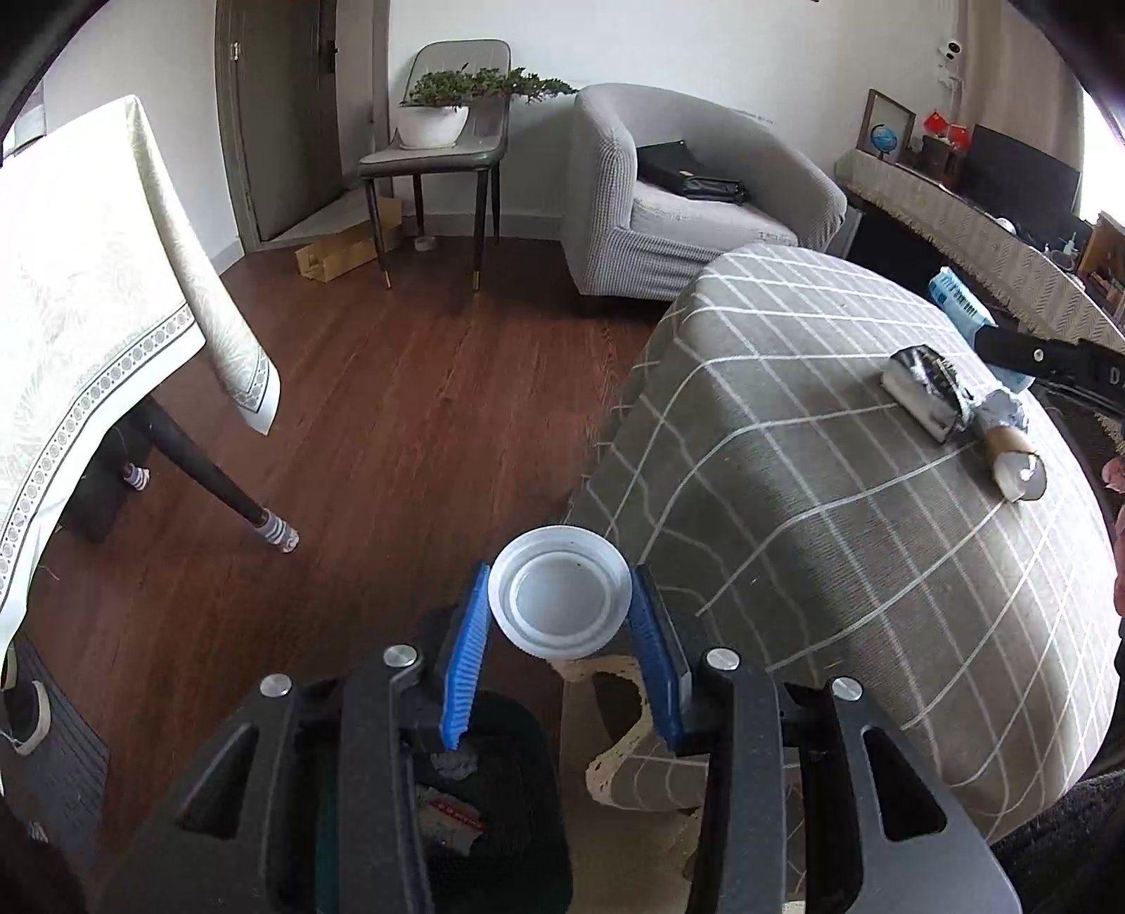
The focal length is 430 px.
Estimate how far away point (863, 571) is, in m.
0.113
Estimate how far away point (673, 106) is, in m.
1.008
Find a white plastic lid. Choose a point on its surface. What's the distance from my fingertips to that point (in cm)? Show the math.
Where the fingertips would meet: pixel (558, 578), depth ~ 13.1 cm
White plastic lid: pixel (560, 602), depth ~ 12.2 cm
Forward = object depth - fingertip depth = 12.2 - 13.1 = -0.9 cm
Right of the fingertips ~ 0.0 cm
Down from the fingertips ~ 0.5 cm
Total distance = sqrt(forward**2 + right**2 + down**2) = sqrt((-0.9)**2 + 0.0**2 + 0.5**2) = 1.0 cm
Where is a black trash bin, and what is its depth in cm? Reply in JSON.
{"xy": [486, 809], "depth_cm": 42.5}
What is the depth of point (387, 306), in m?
1.159
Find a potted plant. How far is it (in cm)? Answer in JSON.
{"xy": [440, 127], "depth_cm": 93.7}
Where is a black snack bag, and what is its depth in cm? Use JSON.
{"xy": [925, 394], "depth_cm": 16.4}
